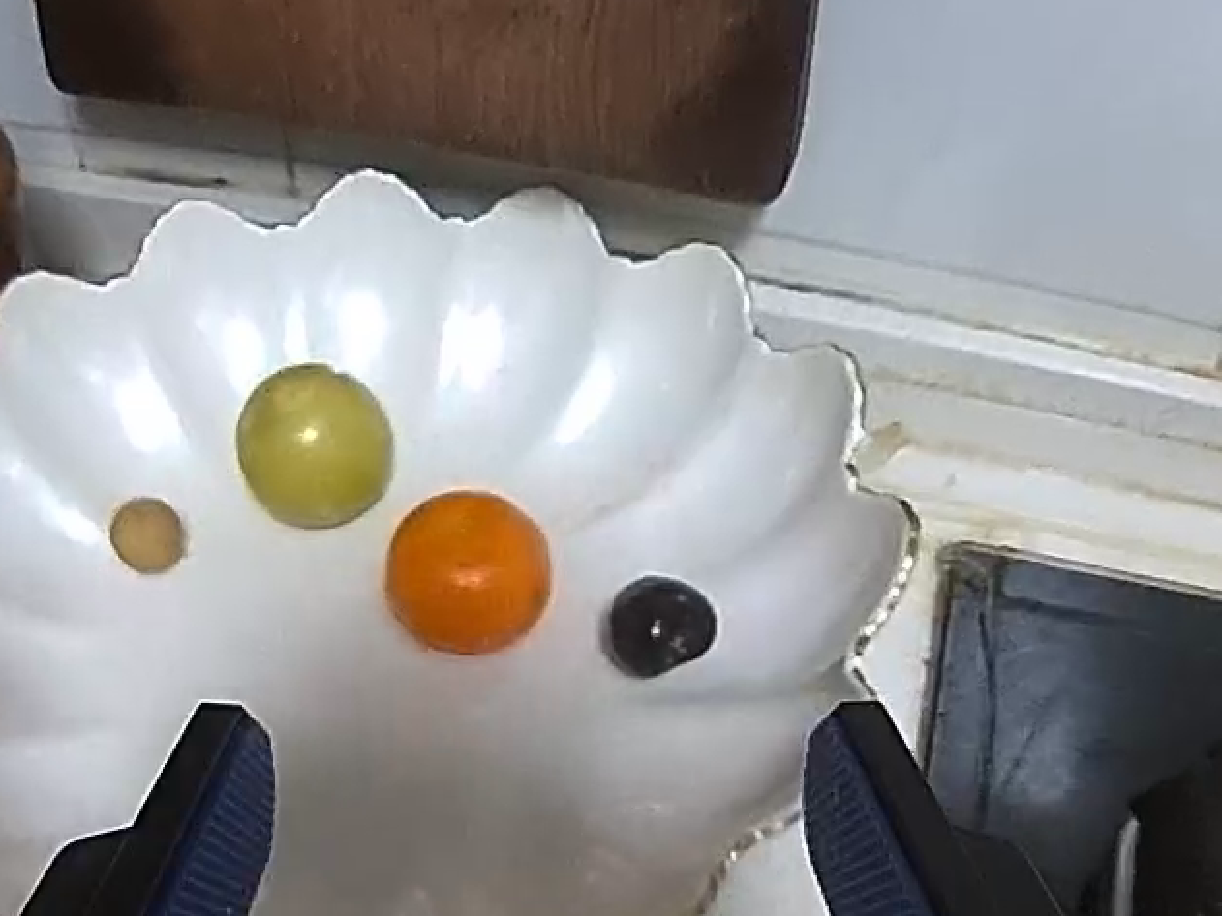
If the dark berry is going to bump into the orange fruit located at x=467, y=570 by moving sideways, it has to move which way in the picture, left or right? Left.
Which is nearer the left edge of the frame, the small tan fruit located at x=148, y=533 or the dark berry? The small tan fruit.
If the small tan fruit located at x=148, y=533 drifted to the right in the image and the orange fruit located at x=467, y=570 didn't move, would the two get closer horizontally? Yes.
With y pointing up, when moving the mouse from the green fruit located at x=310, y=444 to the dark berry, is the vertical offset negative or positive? Negative.
